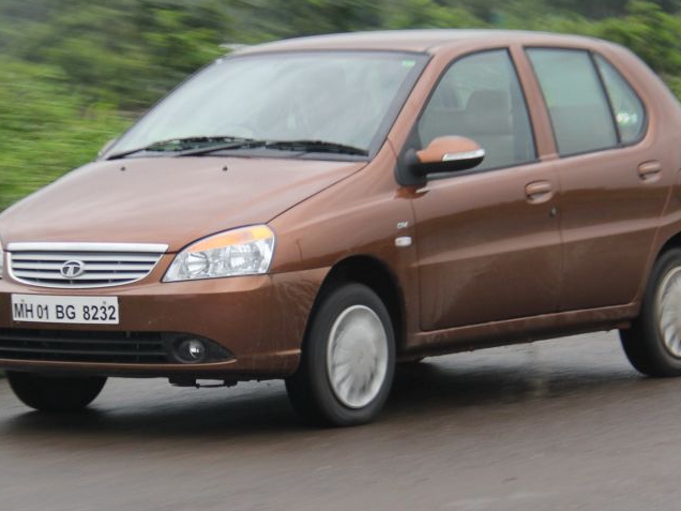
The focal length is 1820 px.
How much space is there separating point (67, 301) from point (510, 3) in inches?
2636

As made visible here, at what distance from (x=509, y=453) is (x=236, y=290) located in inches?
49.4

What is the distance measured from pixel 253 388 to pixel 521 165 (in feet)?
5.89

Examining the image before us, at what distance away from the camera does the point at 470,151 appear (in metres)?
7.96

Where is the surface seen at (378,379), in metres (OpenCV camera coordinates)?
(0.16, 0.53, 7.70)

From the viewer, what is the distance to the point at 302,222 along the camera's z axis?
733cm

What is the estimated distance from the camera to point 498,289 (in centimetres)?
833

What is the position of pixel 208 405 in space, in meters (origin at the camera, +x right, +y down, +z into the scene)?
(-0.62, 0.70, 8.56)

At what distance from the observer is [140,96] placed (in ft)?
56.9

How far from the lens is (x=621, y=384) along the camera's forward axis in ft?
30.8

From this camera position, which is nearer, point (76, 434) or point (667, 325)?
point (76, 434)

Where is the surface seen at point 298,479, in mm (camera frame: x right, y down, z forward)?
(-152, 806, 6575)

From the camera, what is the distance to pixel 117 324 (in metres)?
7.17

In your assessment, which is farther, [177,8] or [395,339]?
[177,8]

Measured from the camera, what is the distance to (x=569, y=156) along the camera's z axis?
8.88 metres

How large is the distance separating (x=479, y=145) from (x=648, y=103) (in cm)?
169

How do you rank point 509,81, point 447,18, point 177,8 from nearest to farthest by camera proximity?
1. point 509,81
2. point 177,8
3. point 447,18

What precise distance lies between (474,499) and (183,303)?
153 cm

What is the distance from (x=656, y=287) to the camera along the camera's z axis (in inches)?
368

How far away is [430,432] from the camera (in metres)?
7.72

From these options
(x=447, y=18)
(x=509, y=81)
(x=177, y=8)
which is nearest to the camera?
(x=509, y=81)

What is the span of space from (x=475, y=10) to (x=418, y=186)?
5232 centimetres

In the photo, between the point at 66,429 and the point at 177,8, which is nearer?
the point at 66,429
